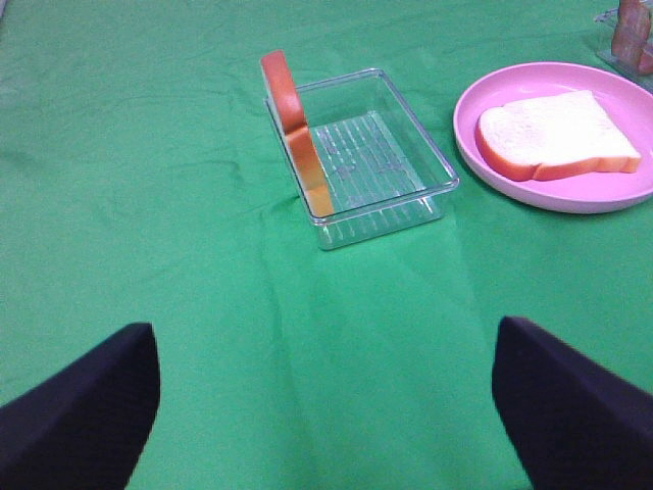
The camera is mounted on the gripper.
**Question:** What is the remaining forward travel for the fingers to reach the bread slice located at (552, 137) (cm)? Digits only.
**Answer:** 38.6

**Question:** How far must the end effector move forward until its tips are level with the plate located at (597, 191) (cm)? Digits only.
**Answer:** 34.2

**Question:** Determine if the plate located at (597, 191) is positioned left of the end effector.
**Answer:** nope

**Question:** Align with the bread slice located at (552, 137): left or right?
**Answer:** right

